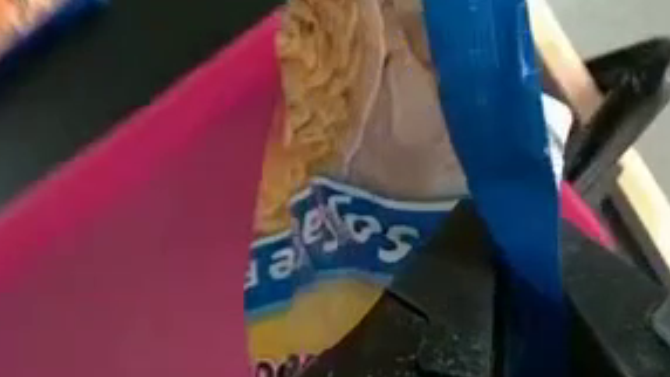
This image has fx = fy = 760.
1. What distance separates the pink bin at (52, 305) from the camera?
About 9.9 in.
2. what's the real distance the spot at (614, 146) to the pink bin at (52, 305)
About 7.5 in.
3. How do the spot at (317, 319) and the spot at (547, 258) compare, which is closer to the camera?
The spot at (547, 258).
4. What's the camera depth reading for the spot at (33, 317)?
About 9.9 in.
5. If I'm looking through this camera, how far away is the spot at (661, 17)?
About 48.9 in.
